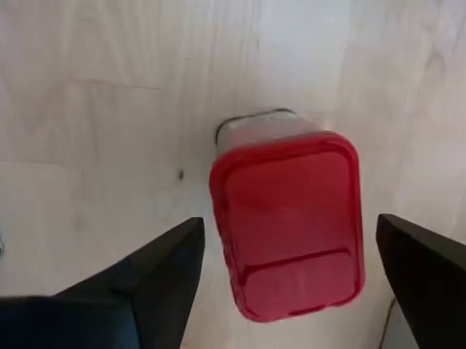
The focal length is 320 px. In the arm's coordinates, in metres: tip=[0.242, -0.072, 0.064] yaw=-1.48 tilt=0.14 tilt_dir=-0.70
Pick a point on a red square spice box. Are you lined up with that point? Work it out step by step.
Red square spice box: pixel (287, 225)
Going straight down, the gripper lands at: (288, 229)
Offset right in the picture: about -0.003 m
Offset up in the picture: about 0.005 m
Picture right, in the arm's axes = (cos(yaw), sin(yaw)) = (cos(-1.48), sin(-1.48)) = (0.091, -0.996)
Picture up, in the arm's axes = (-sin(yaw), cos(yaw)) = (0.996, 0.091)
Move = offset right * picture right + offset up * picture up = -0.003 * (0.091, -0.996) + 0.005 * (0.996, 0.091) = (0.005, 0.003) m
New position = tip + move = (0.242, -0.072) + (0.005, 0.003) = (0.247, -0.069) m
Distance to move = sqrt(0.005^2 + 0.003^2) = 0.006 m
Lined up (within 0.02 m)? 0.006 < 0.02, so yes
